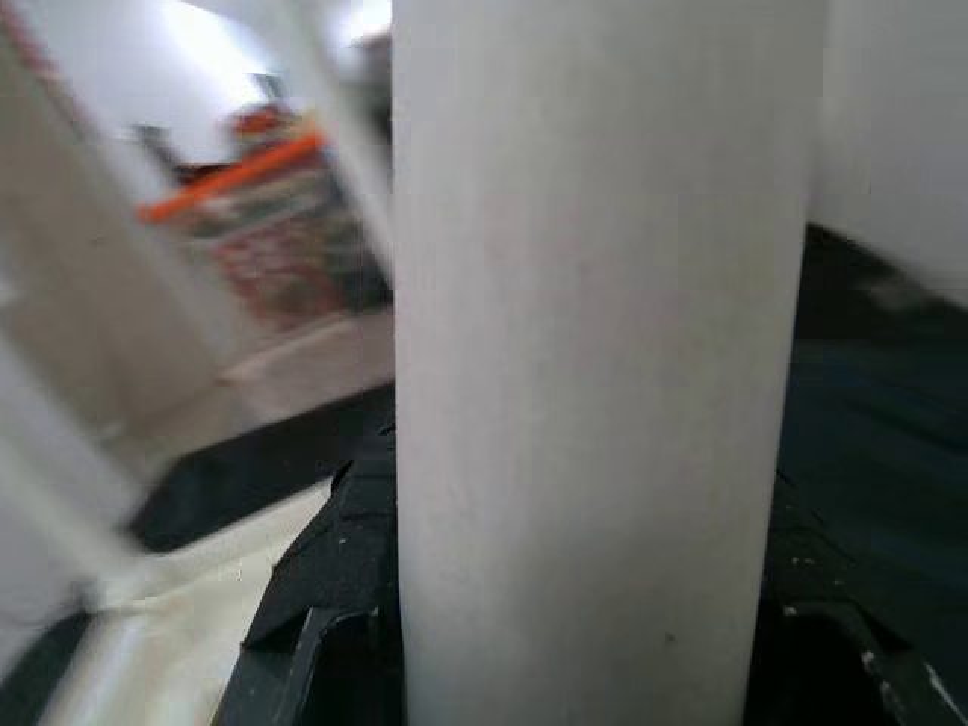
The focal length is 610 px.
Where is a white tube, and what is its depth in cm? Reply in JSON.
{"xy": [605, 363], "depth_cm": 5.2}
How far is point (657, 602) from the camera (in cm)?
5.4
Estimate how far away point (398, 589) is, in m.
0.062
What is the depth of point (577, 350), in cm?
5.2
